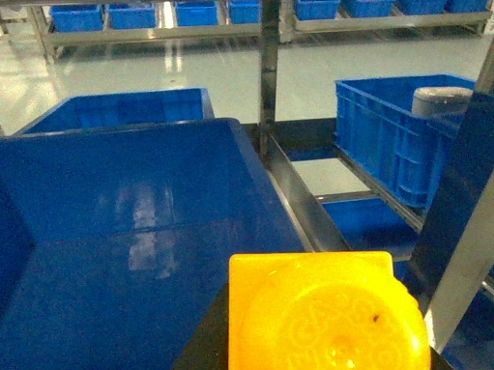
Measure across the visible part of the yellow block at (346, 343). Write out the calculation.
Physical span ≈ 3.5 cm
Edge pixels: (228, 343), (428, 343)
Span in pixels = 428 − 228 = 200 px
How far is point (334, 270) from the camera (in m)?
0.067
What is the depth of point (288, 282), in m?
0.067
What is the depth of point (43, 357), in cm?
42.7
